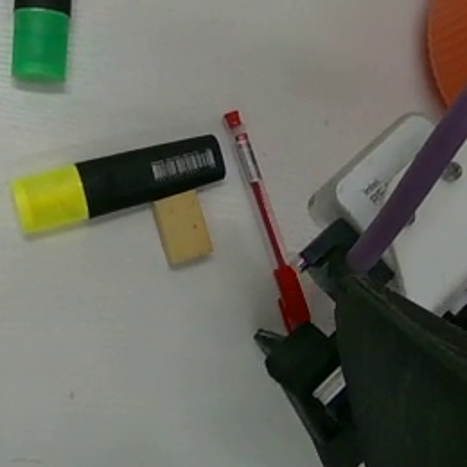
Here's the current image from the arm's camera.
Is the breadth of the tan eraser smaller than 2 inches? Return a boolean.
True
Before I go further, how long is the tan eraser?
Around 1.3 inches.
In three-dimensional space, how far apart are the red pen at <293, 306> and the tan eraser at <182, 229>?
Around 2.8 inches.
